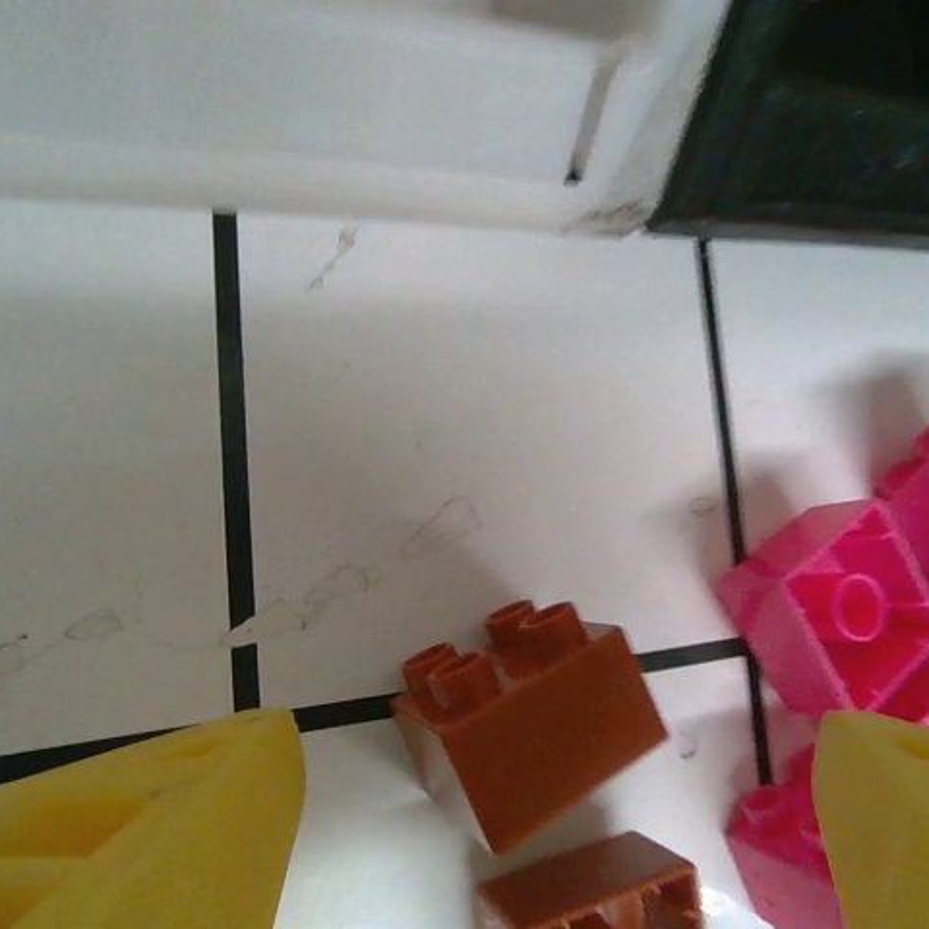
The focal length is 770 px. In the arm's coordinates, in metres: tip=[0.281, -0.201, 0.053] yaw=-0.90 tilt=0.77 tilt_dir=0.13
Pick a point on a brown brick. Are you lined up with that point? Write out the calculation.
Brown brick: at (529, 732)
Where the gripper would land if lowered straight down: (506, 730)
Error right in the image ≈ 0.004 m
Error up in the image ≈ -0.001 m
Image right, in the arm's axes = (cos(yaw), sin(yaw)) = (cos(-0.90), sin(-0.90)) = (0.622, -0.783)
Image up, in the arm's axes = (-sin(yaw), cos(yaw)) = (0.783, 0.622)
Move = error right · image right + error up · image up = 0.004 · (0.622, -0.783) + (-0.001) · (0.783, 0.622) = (0.002, -0.004) m
Target = tip + move = (0.281, -0.201) + (0.002, -0.004) = (0.283, -0.205) m
Length of the move = √(0.002² + (-0.004)²) = 0.004 m
Lined up (within 0.02 m)? 0.004 < 0.02, so yes
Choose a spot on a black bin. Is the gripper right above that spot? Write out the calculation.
Black bin: at (897, 136)
Where the gripper would land if lowered straight down: (506, 730)
Error right in the image ≈ 0.068 m
Error up in the image ≈ 0.100 m
Image right, in the arm's axes = (cos(yaw), sin(yaw)) = (cos(-0.90), sin(-0.90)) = (0.622, -0.783)
Image up, in the arm's axes = (-sin(yaw), cos(yaw)) = (0.783, 0.622)
Move = error right · image right + error up · image up = 0.068 · (0.622, -0.783) + 0.100 · (0.783, 0.622) = (0.121, 0.009) m
Target = tip + move = (0.281, -0.201) + (0.121, 0.009) = (0.402, -0.192) m
Length of the move = √(0.121² + 0.009²) = 0.121 m
Lined up (within 0.02 m)? 0.121 ≥ 0.02, so no
